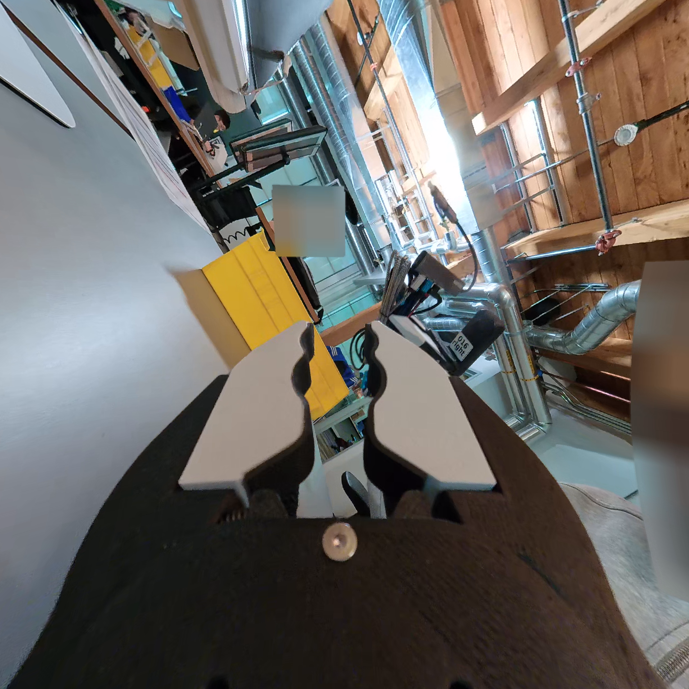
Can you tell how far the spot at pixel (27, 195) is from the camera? Roughly 14.5 centimeters.
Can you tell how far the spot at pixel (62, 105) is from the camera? Roughly 23.2 centimeters.
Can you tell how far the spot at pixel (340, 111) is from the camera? Roughly 446.2 centimeters.
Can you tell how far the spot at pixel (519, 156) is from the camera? Roughly 289.1 centimeters.
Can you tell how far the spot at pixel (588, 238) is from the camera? Roughly 228.4 centimeters.
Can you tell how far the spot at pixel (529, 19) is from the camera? Roughly 226.3 centimeters.
